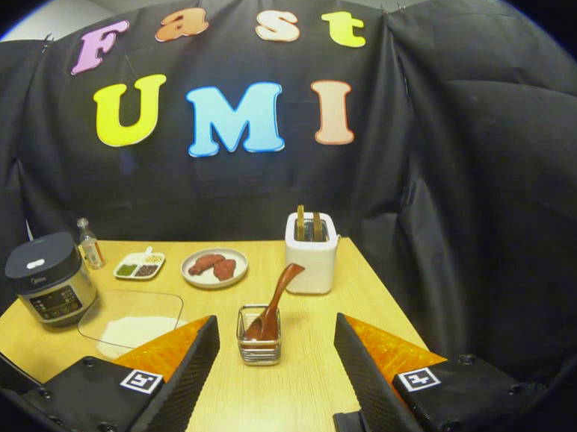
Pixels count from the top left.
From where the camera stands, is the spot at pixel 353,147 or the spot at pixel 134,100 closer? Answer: The spot at pixel 134,100.
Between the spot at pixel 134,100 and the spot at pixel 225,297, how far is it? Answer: 868 millimetres.
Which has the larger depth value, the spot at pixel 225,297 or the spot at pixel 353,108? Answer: The spot at pixel 353,108.
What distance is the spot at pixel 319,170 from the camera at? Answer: 944 millimetres.
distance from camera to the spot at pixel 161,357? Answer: 79 millimetres.
